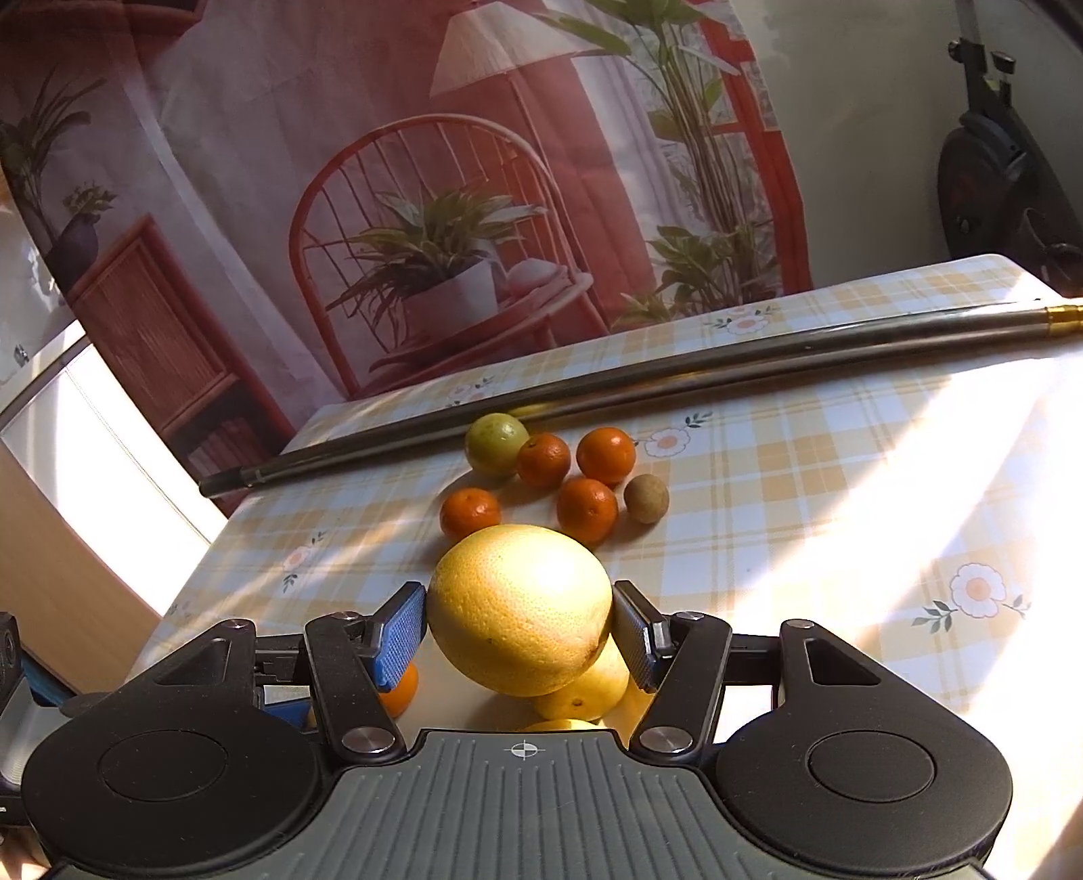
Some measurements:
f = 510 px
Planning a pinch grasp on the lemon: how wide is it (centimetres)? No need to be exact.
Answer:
Approximately 5 centimeters
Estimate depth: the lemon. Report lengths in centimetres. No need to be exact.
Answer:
Approximately 12 centimeters
